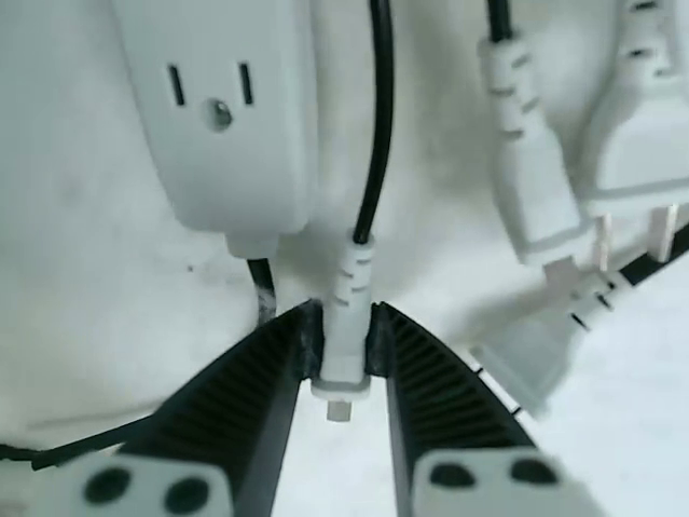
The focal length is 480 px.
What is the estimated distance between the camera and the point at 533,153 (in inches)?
3.39

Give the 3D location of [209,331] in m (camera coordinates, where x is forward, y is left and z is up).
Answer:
(0.136, 0.037, -0.020)

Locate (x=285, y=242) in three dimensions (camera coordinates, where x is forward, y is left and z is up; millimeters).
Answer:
(118, 14, 4)

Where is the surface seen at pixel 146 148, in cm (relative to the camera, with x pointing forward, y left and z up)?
(10.9, 4.4, 2.4)

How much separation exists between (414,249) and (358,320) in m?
0.02

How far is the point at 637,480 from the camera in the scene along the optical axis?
0.15 meters

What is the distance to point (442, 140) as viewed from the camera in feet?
0.33

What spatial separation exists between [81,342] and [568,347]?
132mm

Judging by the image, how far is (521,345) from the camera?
116 mm

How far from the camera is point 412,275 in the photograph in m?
0.12

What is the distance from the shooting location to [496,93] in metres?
0.08

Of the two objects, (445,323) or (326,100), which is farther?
(445,323)

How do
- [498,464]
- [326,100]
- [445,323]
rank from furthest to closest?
[445,323]
[326,100]
[498,464]

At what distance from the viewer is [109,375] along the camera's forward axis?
5.88 inches

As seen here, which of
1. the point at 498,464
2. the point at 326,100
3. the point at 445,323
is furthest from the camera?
the point at 445,323

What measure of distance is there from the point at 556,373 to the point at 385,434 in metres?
0.06

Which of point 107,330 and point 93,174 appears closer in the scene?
point 93,174

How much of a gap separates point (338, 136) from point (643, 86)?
59mm

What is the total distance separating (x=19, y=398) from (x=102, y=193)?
3.46 inches

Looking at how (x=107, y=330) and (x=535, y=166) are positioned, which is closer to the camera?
(x=535, y=166)

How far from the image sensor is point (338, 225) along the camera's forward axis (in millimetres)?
114

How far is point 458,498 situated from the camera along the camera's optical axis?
0.229 ft

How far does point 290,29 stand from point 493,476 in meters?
0.07
